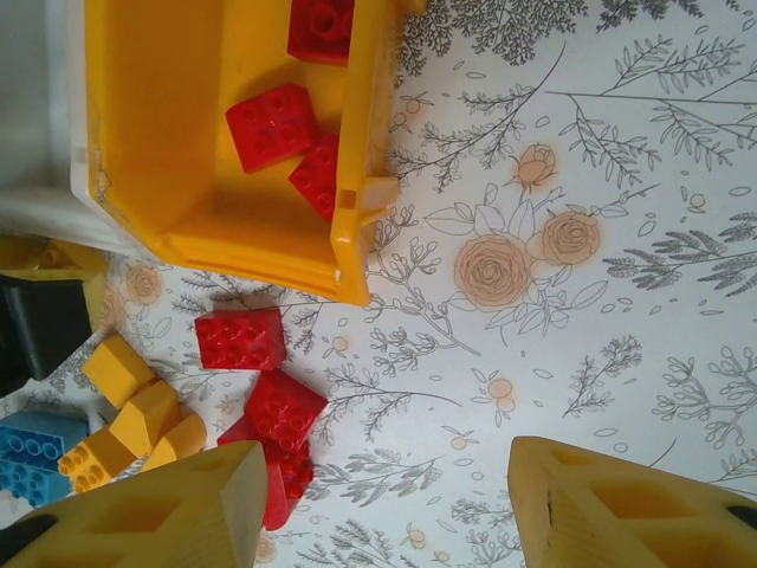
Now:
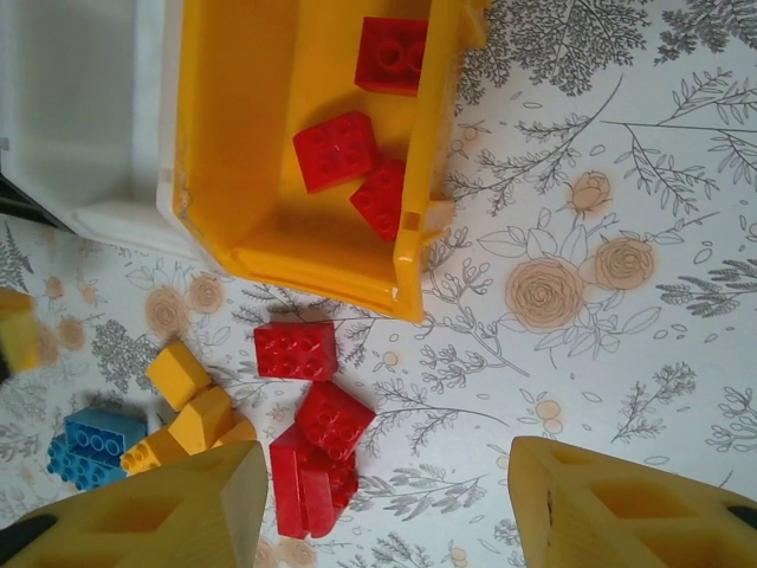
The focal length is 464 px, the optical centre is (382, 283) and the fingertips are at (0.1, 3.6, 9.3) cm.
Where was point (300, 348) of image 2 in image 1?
[244, 337]
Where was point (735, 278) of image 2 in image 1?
[677, 250]
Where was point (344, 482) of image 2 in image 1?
[298, 472]
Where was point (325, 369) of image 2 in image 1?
[273, 358]
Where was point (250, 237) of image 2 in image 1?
[183, 221]
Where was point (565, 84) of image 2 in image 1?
[508, 53]
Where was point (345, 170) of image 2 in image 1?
[283, 147]
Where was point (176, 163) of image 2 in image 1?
[90, 142]
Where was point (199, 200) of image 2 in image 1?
[119, 182]
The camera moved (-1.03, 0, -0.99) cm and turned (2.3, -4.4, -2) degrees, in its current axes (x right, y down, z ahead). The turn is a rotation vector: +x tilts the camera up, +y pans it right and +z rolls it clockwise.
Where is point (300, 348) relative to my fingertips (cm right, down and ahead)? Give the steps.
In image 1: (244, 337)
Lens distortion: small
Without the rotation = (244, 337) rotated by (-2.3, 4.4, 2) degrees = (279, 351)
Disparity in x = 279 - 300 = -21 px
Pixels from centre = 279 - 382 = -103 px
Depth = (focal length * move right - pixels from centre * move ahead) / disparity = (464 * (-1.03) - (-103) * (-0.99)) / (-21) = (-477.92 - 101.97) / (-21) = -579.89 / (-21) = 27.6 cm
Right of the camera = (x - centre x) * depth / focal length = (300 - 382) * 27.6 / 464 = -4.9 cm
Down from the camera = (y - centre y) * depth / focal length = (348 - 283) * 27.6 / 464 = 3.9 cm
Offset = (right, down, depth) - fingertips = (-4.9, 3.9, 27.6) - (0.1, 3.6, 9.3) = (-5.0, 0.3, 18.3) cm
Between the fingers? no
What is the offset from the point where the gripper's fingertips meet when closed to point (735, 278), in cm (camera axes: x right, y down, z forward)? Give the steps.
In image 1: (677, 250)
Lens distortion: small
Without the rotation = (677, 250) rotated by (-2.3, 4.4, 2) degrees = (730, 279)
Disparity in x = 730 - 735 = -5 px, too small to triangulate
Estimated depth ~ 21.4 cm
Right of the camera ~ 16.6 cm
Down from the camera ~ -0.2 cm
Offset = (right, down, depth) - fingertips = (16.6, -0.2, 21.4) - (0.1, 3.6, 9.3) = (16.5, -3.8, 12.1) cm
Between the fingers? no
